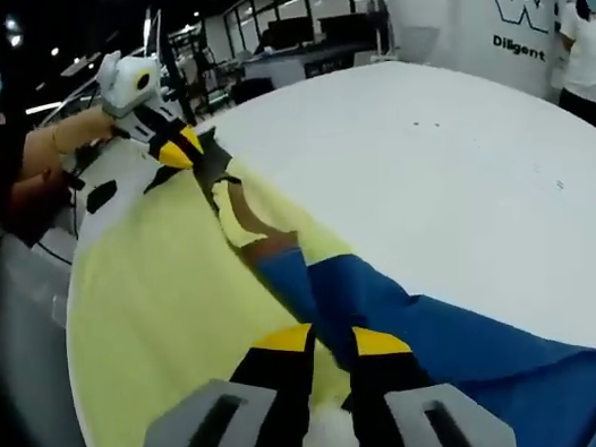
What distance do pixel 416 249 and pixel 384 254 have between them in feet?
0.083

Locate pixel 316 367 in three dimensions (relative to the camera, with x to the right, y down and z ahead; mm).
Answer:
(9, 84, 121)

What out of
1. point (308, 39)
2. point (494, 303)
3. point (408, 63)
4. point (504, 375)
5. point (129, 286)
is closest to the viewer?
point (504, 375)

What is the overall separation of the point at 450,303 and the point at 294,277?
105 mm

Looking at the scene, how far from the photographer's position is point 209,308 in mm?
169

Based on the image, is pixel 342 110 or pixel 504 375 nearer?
pixel 504 375

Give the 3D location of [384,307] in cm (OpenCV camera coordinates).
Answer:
(4.9, 4.9, 12.7)

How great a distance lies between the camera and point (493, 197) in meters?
0.176

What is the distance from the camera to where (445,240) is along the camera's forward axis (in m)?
0.161

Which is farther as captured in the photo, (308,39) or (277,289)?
(308,39)

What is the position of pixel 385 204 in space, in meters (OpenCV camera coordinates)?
(0.078, -0.017, 0.204)

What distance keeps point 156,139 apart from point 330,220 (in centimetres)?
24.5

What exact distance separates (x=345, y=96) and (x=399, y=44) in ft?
6.342

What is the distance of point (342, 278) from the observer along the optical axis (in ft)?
0.462

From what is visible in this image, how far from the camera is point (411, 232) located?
175 mm

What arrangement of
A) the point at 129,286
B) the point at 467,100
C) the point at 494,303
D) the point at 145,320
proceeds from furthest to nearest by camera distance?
the point at 467,100
the point at 129,286
the point at 145,320
the point at 494,303

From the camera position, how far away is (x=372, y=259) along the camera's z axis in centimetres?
16.7

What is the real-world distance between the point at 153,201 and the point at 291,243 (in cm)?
25.4

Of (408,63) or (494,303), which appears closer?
(494,303)

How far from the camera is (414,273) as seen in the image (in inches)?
5.91

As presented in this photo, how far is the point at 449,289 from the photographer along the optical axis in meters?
0.134

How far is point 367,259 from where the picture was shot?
0.168 meters

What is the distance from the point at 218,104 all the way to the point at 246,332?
405.9cm
